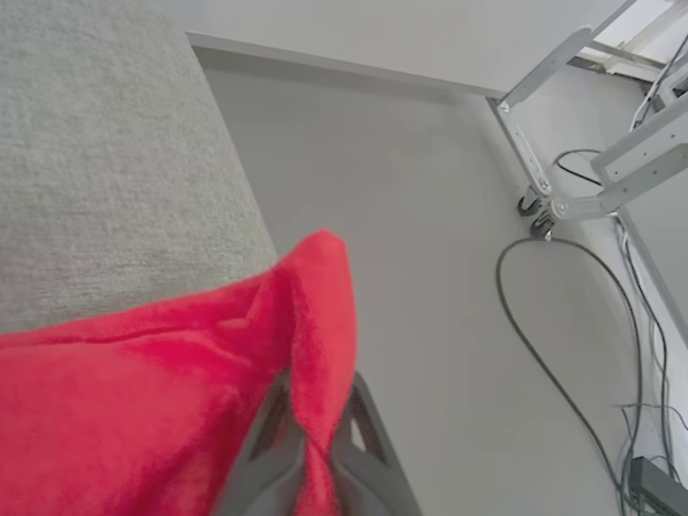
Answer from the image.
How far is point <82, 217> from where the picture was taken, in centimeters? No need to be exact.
16 centimeters
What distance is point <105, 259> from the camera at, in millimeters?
152 millimeters
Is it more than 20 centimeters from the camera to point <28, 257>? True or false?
false
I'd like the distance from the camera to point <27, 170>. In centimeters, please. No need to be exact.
15 centimeters
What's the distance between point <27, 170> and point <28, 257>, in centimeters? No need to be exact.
3 centimeters
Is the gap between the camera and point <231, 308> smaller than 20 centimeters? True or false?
true
